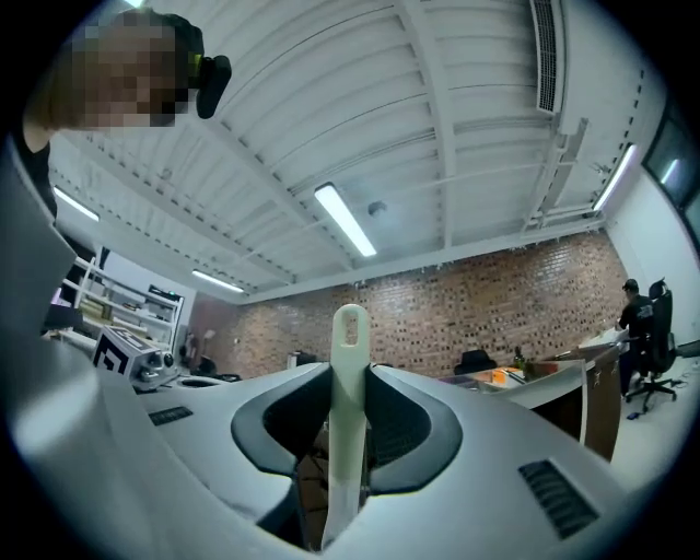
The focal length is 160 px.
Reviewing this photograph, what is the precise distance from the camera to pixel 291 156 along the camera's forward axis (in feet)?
7.105

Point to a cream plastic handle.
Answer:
[351,326]

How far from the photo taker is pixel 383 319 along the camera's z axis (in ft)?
11.168

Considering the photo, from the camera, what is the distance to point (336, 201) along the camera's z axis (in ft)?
7.013

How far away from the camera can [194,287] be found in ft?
16.166

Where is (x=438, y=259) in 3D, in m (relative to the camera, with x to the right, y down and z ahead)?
(2.159, -0.534, 3.383)

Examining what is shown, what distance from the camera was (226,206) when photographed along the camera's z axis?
9.402 ft

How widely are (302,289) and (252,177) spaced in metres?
3.463

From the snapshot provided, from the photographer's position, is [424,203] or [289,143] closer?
[289,143]

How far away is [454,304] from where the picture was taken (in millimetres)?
2808

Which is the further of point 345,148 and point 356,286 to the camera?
point 356,286

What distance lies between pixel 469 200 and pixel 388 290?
250.4 cm

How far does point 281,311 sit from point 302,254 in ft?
6.922

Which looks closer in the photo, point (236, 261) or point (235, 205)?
point (235, 205)

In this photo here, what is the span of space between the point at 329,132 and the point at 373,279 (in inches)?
121.99

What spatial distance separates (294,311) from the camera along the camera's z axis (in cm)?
488.5

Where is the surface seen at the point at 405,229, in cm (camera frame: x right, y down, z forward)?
(138.5, -119.7, 339.0)

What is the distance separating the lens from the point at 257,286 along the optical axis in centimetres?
614.9
